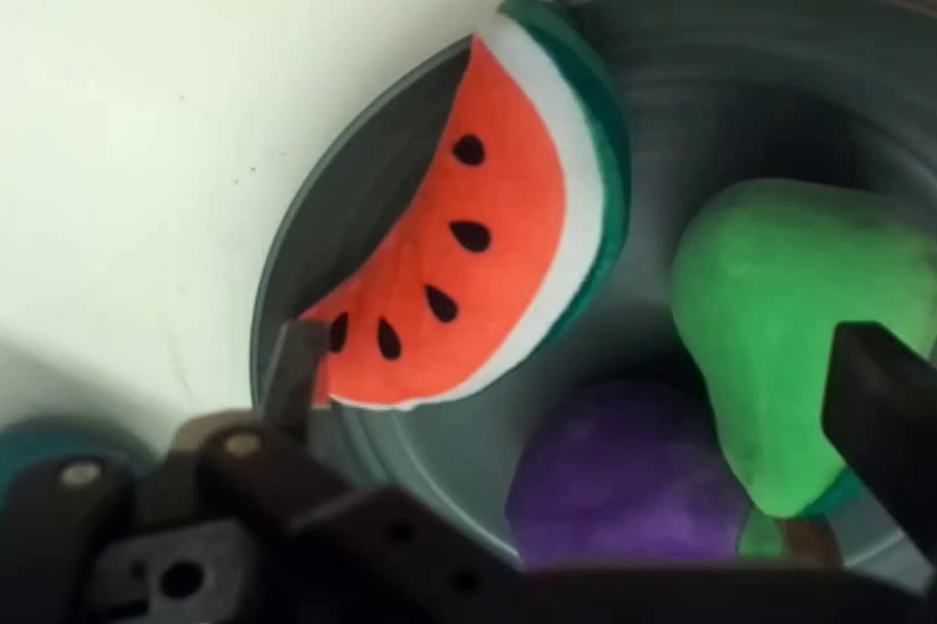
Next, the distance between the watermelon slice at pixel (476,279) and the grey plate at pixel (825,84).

Best guess: 9.9 cm.

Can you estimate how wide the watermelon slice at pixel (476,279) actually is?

I'd say 4.9 cm.

